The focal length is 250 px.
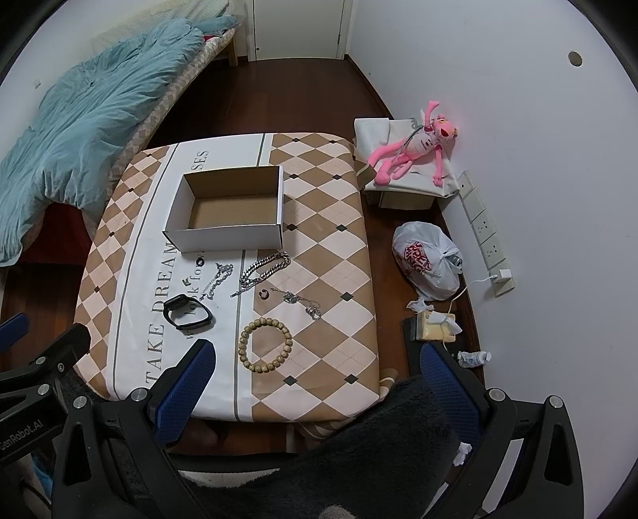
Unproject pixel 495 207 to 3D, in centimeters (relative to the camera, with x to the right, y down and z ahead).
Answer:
(54.8, -19.7, 59.2)

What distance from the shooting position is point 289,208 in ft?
1.375

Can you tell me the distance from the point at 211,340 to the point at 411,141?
0.918m

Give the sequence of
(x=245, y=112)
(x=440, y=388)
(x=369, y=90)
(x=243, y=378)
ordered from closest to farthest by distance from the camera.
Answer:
(x=440, y=388), (x=243, y=378), (x=245, y=112), (x=369, y=90)

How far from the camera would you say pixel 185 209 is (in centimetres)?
37.5

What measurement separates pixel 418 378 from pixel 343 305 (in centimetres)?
17.9

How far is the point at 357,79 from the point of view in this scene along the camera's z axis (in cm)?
156.1

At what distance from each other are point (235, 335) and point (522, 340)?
0.736m

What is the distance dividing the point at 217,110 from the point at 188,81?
53.8cm

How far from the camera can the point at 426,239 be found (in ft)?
2.555

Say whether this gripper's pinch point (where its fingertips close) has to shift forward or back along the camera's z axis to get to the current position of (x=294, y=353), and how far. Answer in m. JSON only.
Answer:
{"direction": "forward", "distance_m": 0.196}

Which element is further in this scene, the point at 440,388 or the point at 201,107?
the point at 201,107

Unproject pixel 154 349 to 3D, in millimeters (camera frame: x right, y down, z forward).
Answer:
(-250, 121, 305)

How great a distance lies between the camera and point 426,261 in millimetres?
697

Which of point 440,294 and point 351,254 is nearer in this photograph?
point 351,254

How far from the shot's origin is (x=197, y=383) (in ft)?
0.279

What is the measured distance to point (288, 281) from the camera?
36.6 cm

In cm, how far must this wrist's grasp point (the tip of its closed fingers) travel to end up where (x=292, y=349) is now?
21.3

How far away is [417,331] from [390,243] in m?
0.348

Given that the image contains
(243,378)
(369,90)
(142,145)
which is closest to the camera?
(243,378)

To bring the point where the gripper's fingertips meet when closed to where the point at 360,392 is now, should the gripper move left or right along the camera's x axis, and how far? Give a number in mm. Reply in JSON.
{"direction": "right", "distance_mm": 59}

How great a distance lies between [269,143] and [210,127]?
104.4cm

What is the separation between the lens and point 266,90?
1388mm

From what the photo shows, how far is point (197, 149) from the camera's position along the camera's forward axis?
475mm

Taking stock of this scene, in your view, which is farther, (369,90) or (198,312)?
(369,90)

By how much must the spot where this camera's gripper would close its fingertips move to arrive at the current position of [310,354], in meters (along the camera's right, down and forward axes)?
(-0.010, 0.078, 0.196)

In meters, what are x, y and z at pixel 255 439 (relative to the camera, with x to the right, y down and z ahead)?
(-0.191, 0.519, 0.612)
